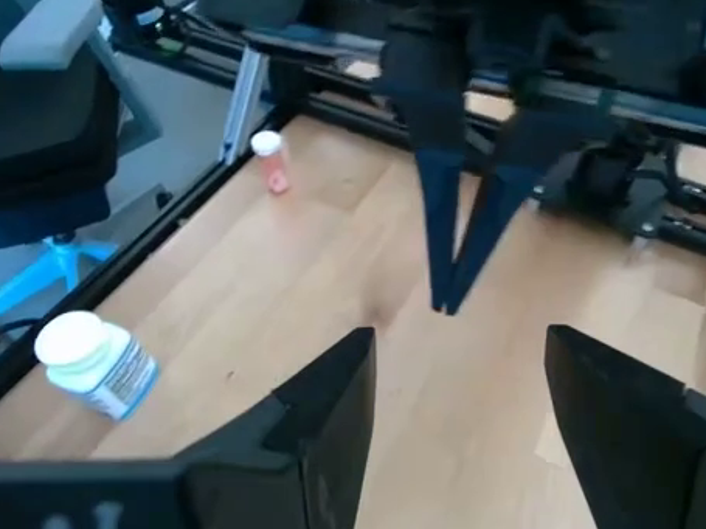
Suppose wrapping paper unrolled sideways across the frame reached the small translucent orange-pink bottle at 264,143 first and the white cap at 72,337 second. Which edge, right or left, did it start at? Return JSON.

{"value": "right"}

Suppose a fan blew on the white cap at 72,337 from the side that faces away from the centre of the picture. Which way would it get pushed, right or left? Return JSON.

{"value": "right"}

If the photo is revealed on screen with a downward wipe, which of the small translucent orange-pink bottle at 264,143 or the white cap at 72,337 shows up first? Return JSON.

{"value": "the small translucent orange-pink bottle"}

